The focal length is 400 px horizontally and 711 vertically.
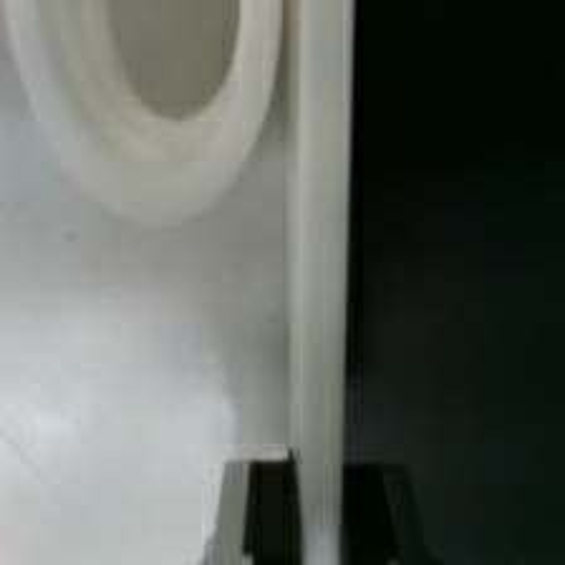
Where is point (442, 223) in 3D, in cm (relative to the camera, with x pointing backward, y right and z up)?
(-7.7, 3.0, 0.6)

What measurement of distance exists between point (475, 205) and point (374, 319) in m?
0.02

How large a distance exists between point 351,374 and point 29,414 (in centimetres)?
8.0

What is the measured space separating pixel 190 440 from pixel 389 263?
2.30 inches

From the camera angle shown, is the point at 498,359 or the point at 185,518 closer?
the point at 498,359

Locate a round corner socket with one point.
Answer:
(157, 114)

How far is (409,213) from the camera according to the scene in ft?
0.25

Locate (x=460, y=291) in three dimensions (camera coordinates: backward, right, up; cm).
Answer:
(-8.0, 3.5, -0.2)

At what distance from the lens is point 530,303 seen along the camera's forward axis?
8.2cm

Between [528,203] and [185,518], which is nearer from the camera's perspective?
[528,203]

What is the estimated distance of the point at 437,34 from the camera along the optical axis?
7.0 centimetres

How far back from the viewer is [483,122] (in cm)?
7.4

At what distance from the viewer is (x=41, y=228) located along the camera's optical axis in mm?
91

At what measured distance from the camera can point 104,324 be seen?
0.10 m

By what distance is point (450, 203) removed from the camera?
0.251 feet

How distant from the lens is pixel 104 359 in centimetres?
9.8

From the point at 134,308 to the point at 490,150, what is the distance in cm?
8.0
